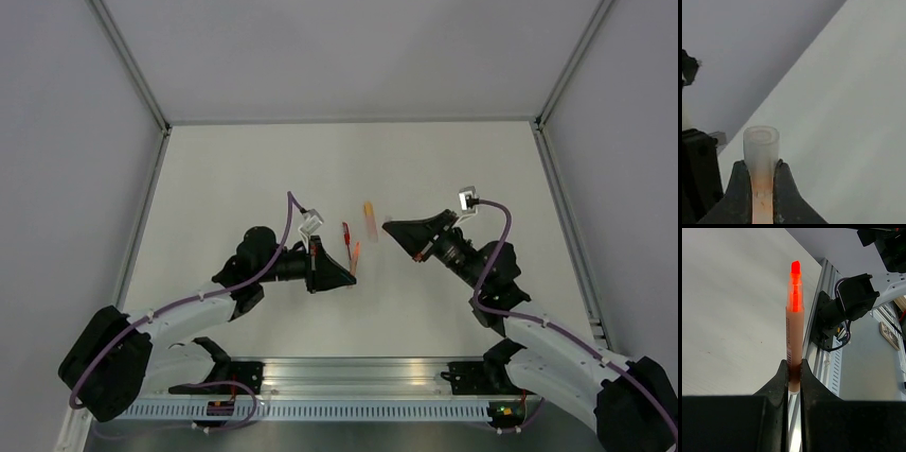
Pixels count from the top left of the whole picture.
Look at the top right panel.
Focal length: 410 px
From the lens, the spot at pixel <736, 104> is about 85.2 centimetres away.
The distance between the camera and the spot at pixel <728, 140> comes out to 86.1 centimetres.
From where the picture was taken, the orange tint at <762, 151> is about 13.1 centimetres away.
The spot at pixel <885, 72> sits 59.5 centimetres from the camera.
